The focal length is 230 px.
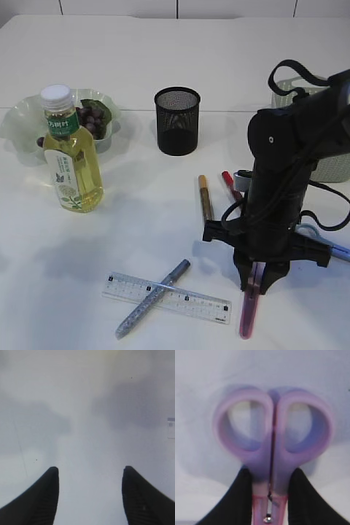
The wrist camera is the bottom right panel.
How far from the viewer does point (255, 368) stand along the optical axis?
0.091 m

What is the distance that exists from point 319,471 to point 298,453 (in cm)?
1.8

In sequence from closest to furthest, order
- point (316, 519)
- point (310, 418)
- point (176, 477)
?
point (316, 519), point (310, 418), point (176, 477)

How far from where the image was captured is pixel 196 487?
0.125m

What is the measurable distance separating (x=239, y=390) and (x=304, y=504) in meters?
0.051

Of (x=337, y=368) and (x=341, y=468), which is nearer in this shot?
(x=337, y=368)

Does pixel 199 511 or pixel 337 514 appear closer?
pixel 337 514

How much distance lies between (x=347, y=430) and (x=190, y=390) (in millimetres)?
70

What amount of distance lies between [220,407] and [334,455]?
5.8 centimetres

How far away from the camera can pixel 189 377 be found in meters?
0.094

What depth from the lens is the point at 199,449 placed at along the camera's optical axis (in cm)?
11.2

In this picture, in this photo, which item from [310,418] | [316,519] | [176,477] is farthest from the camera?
[176,477]

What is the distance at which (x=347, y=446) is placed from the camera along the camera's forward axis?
10.9cm

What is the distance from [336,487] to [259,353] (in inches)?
3.07

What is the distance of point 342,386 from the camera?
3.69 inches

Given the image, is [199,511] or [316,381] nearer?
[316,381]

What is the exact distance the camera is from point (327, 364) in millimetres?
89

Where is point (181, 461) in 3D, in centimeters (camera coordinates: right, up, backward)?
(-3.9, -1.2, -11.7)

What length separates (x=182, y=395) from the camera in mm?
99

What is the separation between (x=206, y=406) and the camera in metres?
0.100

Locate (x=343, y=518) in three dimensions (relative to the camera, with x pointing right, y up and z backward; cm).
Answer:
(2.6, -2.6, -7.6)

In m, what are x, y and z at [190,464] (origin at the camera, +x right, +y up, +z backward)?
(-0.035, -0.013, -0.117)
